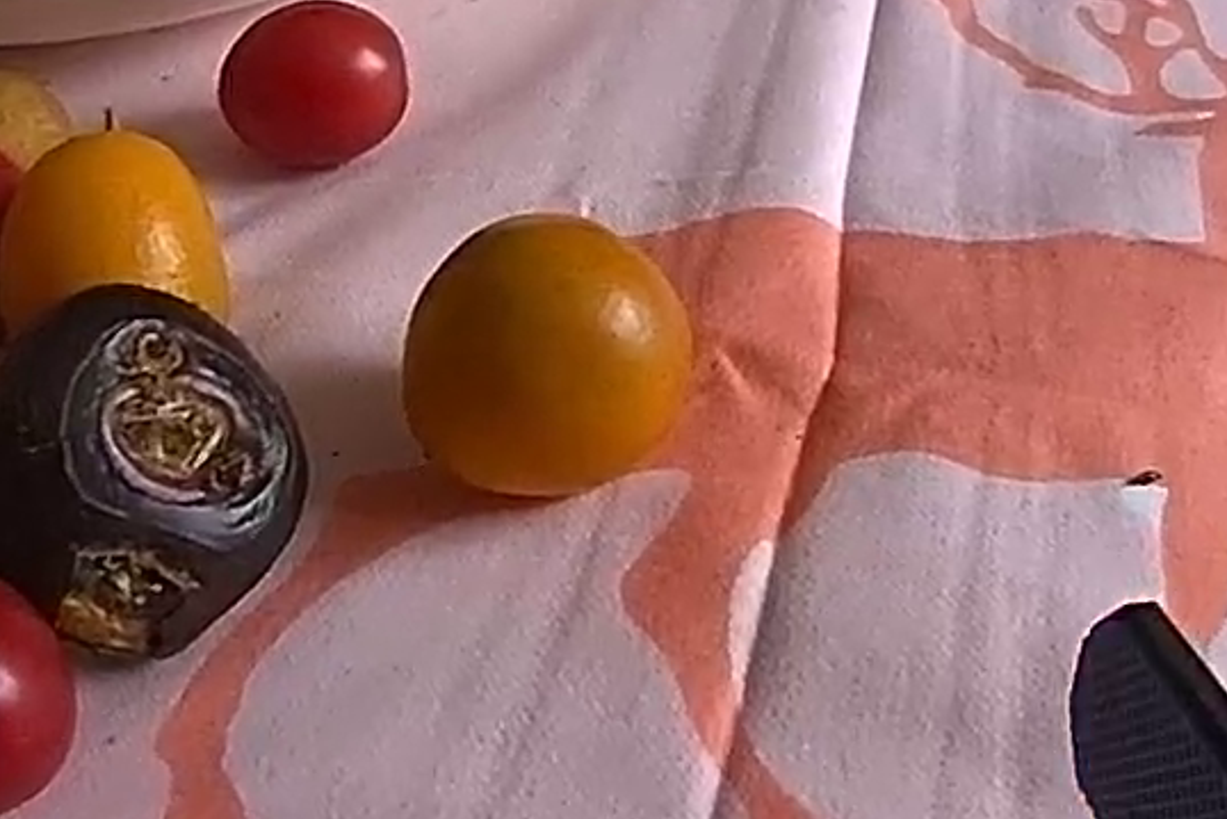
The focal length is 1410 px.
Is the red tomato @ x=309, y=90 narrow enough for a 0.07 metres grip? Yep.
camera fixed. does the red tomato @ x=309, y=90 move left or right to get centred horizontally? Right.
